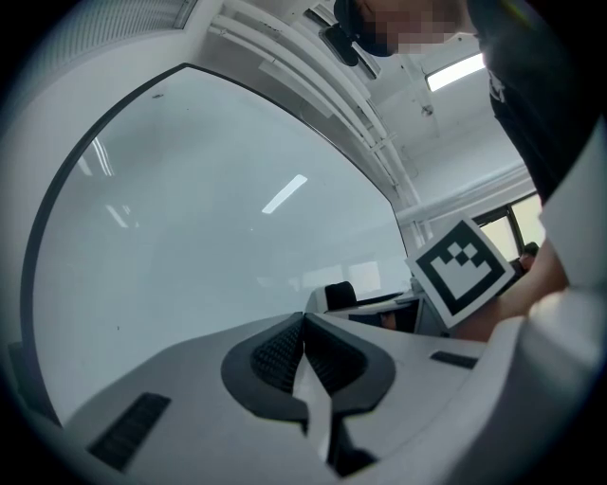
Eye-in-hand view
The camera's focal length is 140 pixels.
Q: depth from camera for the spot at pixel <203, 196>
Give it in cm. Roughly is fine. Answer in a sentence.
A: It's about 14 centimeters away.
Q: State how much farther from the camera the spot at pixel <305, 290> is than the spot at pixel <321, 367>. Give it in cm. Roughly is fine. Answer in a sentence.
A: It's 12 centimeters farther away.
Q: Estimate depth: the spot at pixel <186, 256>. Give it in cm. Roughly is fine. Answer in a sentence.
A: The spot at pixel <186, 256> sits about 11 centimeters away.
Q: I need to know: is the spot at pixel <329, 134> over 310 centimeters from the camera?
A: Nope
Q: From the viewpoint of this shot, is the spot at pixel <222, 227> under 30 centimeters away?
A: Yep
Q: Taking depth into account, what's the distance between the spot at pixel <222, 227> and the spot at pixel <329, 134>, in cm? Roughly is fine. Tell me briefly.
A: approx 196 centimeters
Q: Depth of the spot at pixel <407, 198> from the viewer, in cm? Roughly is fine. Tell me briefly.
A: 206 centimeters from the camera.
